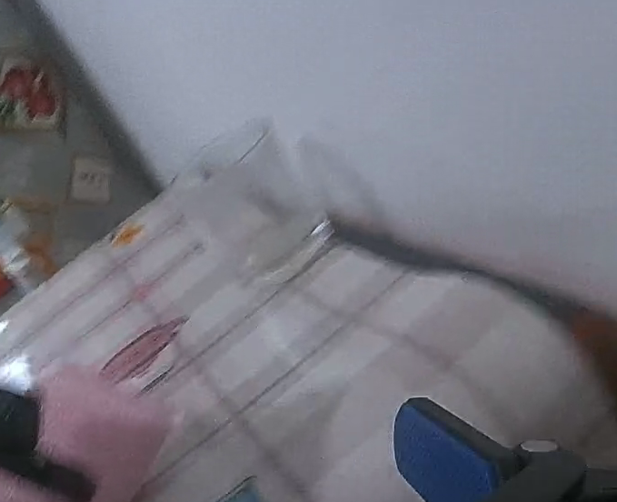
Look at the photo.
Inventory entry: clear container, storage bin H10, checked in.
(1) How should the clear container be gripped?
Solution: Grip it gently by its sides and keep it upright, as it may be fragile.
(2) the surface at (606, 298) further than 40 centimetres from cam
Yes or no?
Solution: No.
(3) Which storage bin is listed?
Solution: The listed storage bin is H10.
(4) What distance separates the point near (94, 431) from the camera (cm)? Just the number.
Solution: 28.6
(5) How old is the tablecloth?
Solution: Can't tell from the photo.
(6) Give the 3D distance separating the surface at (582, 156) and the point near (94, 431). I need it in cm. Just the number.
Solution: 23.0
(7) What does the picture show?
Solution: A blurry, tilted view of a table with a patterned cloth against a pale wall, with a clear container and a pink object on it.
